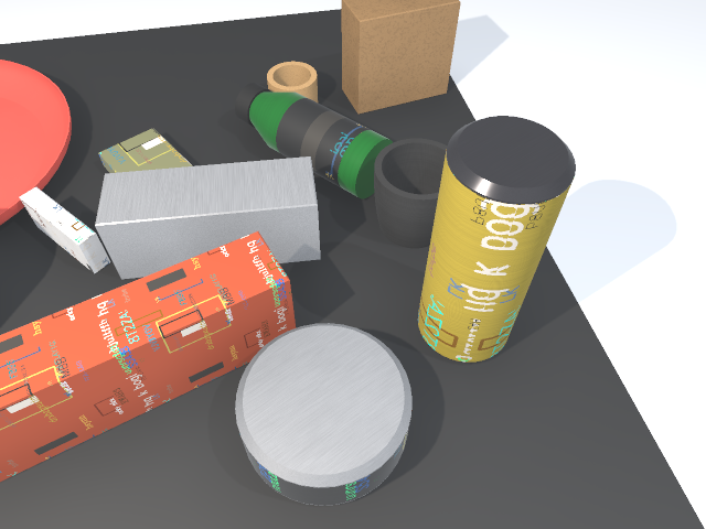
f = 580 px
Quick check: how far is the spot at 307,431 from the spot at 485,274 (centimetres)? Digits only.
10.8
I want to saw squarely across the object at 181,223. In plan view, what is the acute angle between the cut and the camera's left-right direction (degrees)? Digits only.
82
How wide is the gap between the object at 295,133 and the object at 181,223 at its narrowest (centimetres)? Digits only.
1.9
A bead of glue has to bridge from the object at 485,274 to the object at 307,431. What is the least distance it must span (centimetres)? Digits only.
3.0
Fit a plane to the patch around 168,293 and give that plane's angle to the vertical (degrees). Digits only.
90
